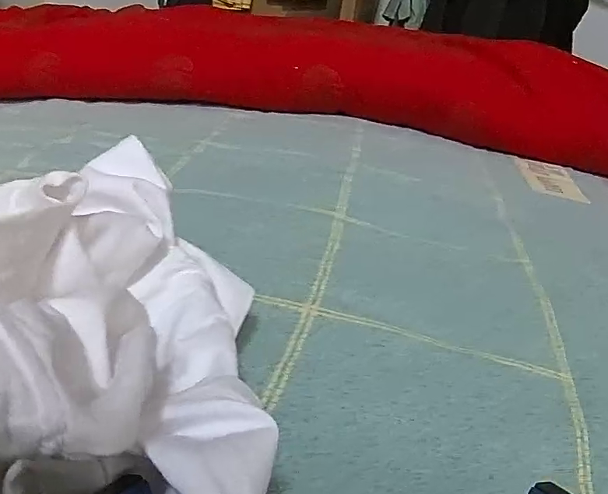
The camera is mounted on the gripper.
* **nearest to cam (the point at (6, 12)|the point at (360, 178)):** the point at (360, 178)
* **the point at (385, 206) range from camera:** 483 mm
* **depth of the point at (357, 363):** 283 mm
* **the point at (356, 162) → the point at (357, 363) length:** 331 mm
